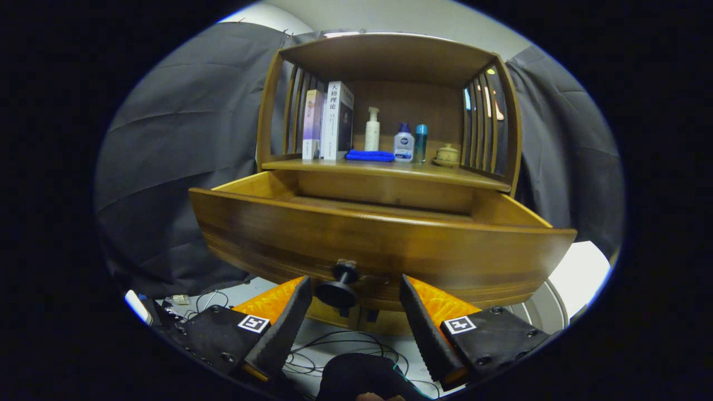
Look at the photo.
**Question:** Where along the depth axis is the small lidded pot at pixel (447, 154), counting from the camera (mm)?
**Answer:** About 471 mm.

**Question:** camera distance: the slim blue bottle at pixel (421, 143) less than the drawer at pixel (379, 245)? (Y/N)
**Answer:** N

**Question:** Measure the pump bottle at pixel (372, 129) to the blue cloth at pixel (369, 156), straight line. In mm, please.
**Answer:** ~112 mm

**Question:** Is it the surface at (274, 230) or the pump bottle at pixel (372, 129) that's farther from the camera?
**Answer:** I'd go with the pump bottle at pixel (372, 129).

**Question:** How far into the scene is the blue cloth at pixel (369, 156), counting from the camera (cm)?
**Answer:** 46.1 cm or so.

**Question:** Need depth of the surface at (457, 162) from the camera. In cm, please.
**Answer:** About 47.4 cm from the camera.

